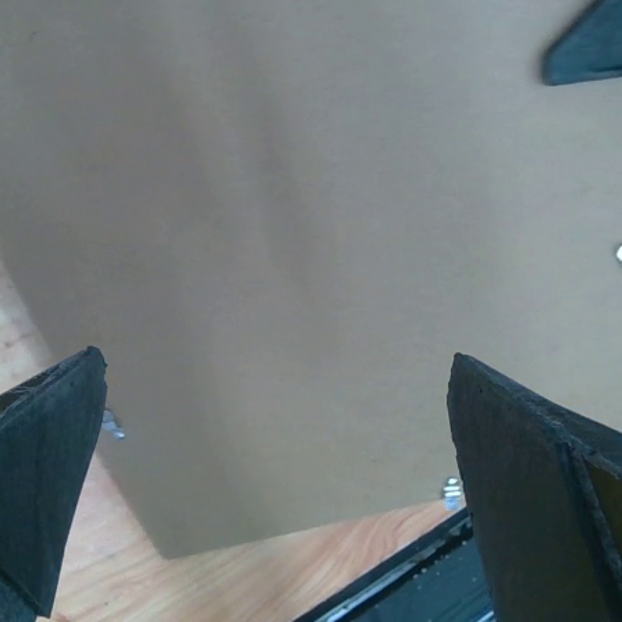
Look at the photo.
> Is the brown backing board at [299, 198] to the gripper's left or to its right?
Right for the brown backing board at [299, 198].
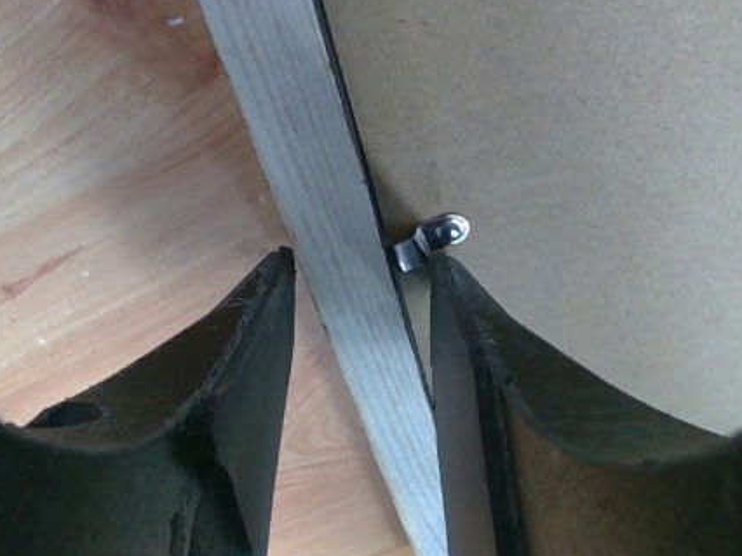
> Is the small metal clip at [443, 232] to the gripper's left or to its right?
Right for the small metal clip at [443, 232].
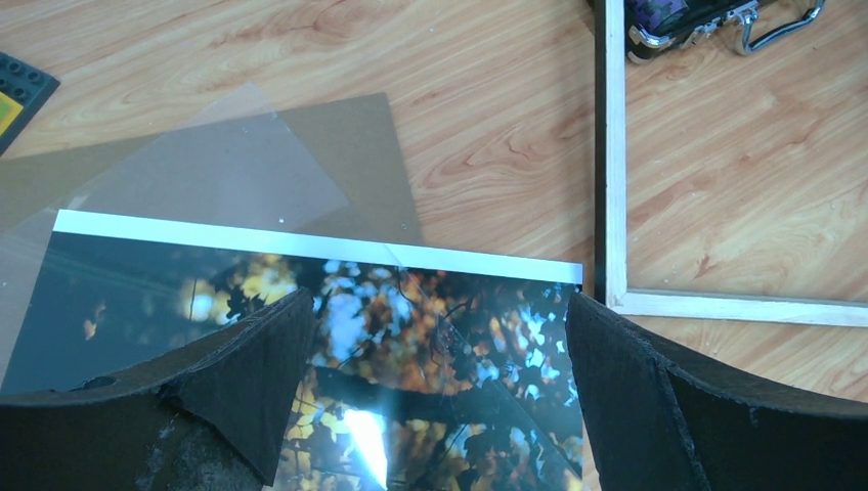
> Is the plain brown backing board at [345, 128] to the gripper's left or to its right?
Left for the plain brown backing board at [345, 128].
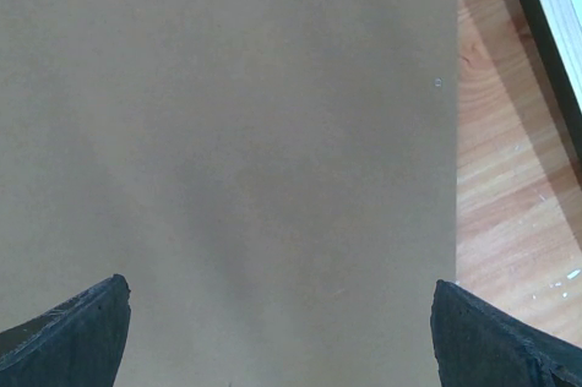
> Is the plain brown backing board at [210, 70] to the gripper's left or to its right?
Left for the plain brown backing board at [210, 70].
